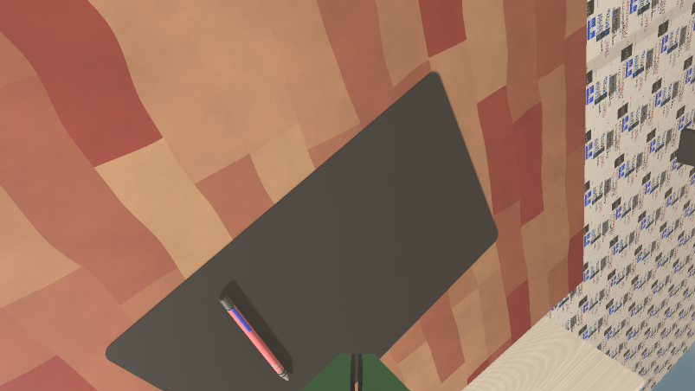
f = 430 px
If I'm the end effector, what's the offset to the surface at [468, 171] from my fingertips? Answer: Right: 12.1 centimetres, up: 3.9 centimetres and forward: 33.7 centimetres
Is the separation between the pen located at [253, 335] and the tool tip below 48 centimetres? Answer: Yes
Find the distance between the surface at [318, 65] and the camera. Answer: Around 33.8 centimetres
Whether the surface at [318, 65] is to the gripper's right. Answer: No
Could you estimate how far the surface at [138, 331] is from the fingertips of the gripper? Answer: Around 25.6 centimetres
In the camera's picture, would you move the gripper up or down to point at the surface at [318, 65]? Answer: Up
